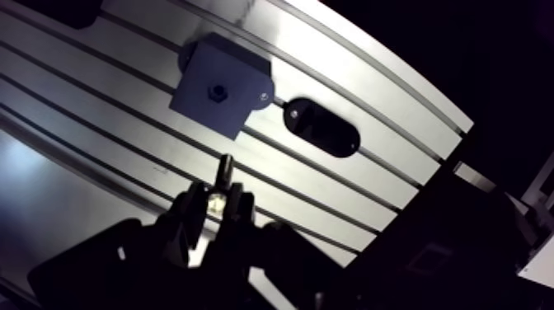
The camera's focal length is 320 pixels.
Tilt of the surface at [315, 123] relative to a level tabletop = 15 deg
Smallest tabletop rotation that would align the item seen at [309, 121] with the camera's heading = 59 deg
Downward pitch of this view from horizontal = 61 deg
